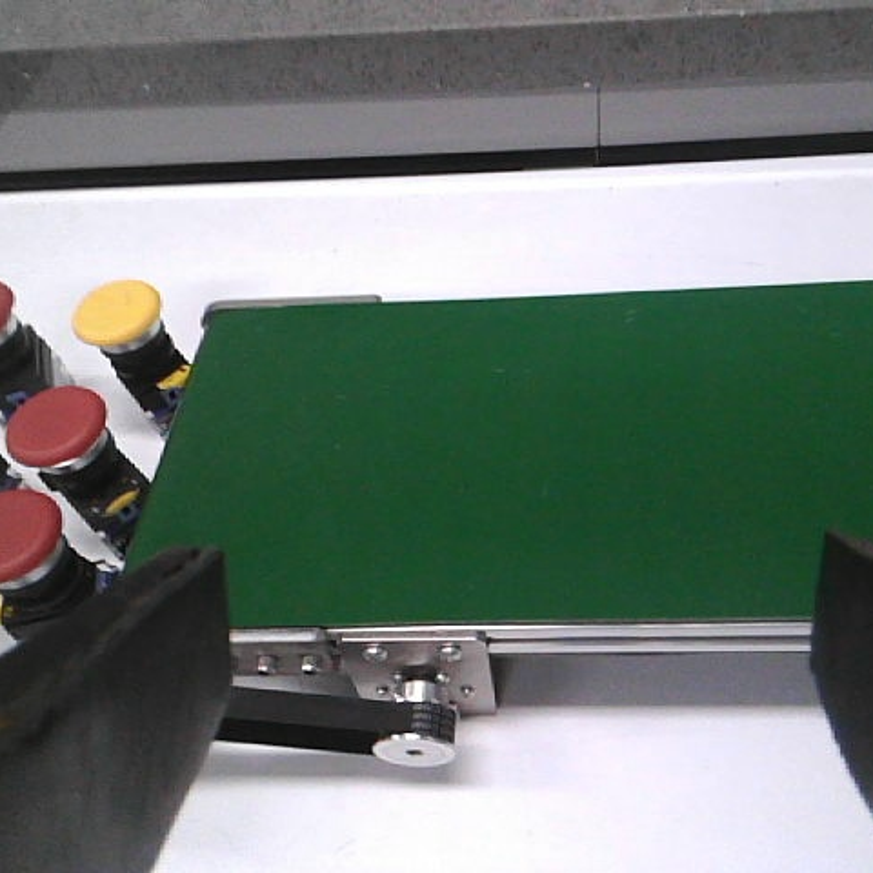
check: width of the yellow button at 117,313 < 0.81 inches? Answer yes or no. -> no
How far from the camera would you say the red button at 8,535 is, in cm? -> 31.5 centimeters
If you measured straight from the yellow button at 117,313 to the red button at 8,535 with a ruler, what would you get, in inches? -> 4.4 inches
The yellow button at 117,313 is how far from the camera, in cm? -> 38.8 centimeters
